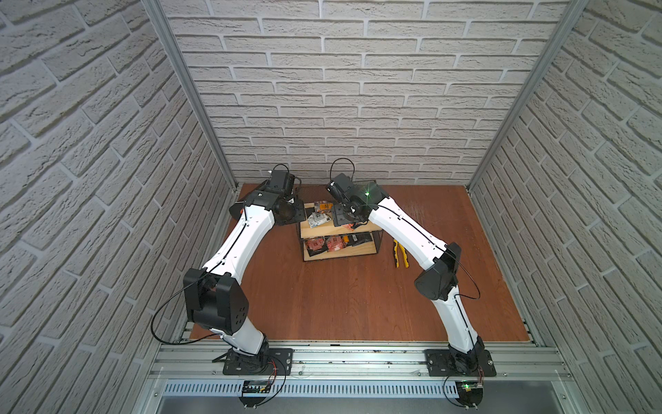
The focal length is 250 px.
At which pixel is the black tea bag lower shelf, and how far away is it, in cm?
(355, 238), 100.9 cm
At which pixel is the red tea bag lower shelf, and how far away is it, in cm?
(314, 244), 99.3 cm
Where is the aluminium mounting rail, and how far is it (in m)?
(326, 366), 0.756 m
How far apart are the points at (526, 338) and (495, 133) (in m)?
0.771
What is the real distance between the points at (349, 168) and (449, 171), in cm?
48.5
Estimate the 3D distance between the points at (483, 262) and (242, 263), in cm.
90.4
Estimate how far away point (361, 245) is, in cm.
101.0
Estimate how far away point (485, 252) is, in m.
1.007
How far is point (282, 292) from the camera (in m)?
0.897
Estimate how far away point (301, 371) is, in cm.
74.4
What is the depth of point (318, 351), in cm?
78.4
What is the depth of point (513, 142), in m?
0.979
